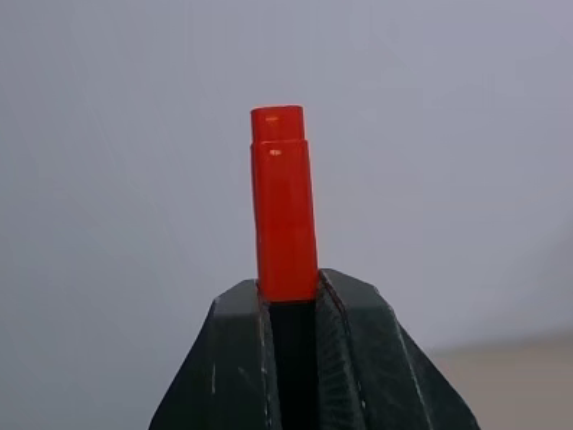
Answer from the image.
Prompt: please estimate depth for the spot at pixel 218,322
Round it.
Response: Depth: 8cm.

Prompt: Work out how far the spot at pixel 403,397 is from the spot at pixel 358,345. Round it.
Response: Just about 1cm.

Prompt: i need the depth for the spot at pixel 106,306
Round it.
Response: Somewhere near 75cm.

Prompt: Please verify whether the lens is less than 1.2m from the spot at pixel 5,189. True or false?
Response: True

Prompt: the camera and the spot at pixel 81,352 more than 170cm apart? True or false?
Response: False

